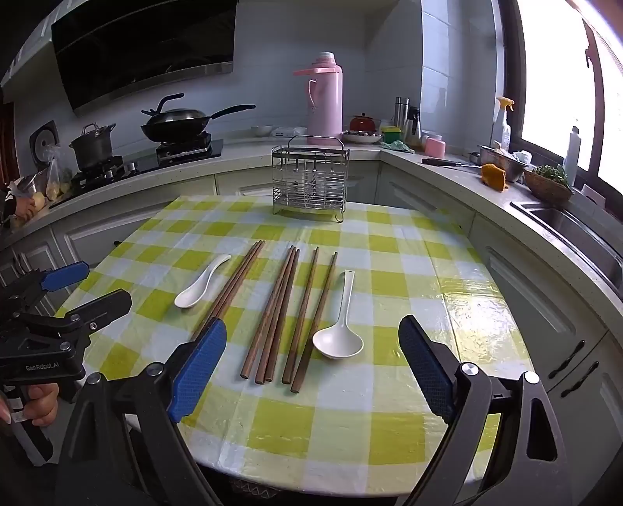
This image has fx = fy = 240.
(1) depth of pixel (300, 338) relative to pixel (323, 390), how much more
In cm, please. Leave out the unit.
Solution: 5.4
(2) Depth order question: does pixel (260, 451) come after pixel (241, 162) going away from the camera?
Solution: nope
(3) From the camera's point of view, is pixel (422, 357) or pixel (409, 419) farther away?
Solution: pixel (409, 419)
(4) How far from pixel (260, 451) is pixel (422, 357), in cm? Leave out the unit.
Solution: 18.3
